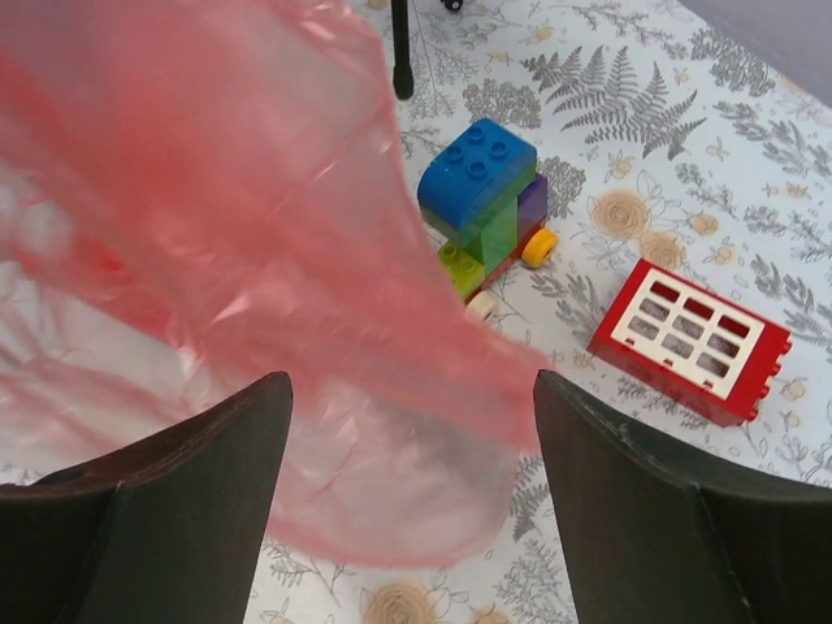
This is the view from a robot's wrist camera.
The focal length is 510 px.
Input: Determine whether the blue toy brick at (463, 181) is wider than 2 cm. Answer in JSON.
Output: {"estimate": true}
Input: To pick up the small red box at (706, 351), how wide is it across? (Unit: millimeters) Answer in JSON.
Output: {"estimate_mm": 68}
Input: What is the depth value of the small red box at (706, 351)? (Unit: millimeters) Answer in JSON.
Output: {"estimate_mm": 302}
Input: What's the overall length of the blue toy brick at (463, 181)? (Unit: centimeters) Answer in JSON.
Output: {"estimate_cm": 5.9}
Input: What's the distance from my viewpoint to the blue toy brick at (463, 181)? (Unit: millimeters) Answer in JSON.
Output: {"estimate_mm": 261}
